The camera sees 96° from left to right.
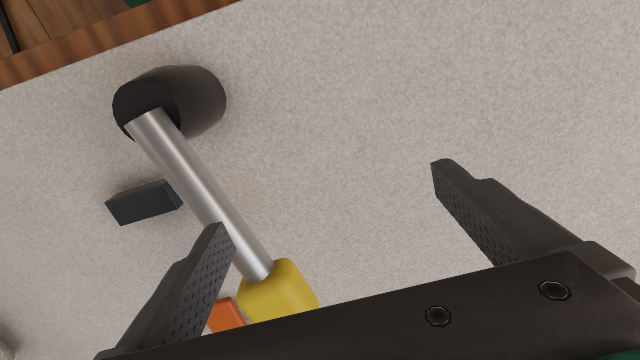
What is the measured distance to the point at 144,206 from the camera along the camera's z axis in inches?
15.18

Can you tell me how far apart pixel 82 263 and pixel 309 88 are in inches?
17.82

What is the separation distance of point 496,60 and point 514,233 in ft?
1.130

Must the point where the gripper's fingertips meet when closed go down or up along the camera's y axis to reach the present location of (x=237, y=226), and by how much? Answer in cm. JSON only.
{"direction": "down", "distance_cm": 3.2}

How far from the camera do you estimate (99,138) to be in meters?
0.378

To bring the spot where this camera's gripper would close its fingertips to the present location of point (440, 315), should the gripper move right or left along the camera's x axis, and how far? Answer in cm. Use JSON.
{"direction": "right", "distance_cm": 1.9}

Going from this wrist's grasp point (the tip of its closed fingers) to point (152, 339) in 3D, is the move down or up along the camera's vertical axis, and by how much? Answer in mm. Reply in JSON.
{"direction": "down", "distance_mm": 35}

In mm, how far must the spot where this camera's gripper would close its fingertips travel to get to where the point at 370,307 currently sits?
93

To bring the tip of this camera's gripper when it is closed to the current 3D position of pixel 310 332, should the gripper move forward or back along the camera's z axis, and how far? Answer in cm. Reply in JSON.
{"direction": "back", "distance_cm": 9.3}

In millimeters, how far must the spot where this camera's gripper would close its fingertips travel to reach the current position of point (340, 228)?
294

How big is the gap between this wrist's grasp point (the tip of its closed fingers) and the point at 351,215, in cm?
28.4

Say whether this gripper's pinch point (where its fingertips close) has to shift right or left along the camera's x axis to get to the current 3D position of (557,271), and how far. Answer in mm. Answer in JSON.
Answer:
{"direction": "right", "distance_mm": 41}

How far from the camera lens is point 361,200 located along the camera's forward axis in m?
0.420

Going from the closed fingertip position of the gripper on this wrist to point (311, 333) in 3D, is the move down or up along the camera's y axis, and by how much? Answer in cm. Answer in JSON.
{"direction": "down", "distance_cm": 1.6}

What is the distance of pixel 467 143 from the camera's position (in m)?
0.387

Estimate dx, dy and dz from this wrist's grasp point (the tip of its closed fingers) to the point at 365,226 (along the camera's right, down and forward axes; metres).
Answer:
(0.065, 0.056, 0.286)

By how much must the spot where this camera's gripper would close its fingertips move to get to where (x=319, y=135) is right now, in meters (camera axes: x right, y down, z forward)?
(-0.004, -0.074, 0.229)

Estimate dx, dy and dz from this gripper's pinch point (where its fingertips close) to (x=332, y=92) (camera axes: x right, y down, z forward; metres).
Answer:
(0.012, -0.124, 0.207)

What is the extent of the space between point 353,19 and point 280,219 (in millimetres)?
280

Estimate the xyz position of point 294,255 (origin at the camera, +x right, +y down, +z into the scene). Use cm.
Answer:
(-4.1, 12.0, 45.7)
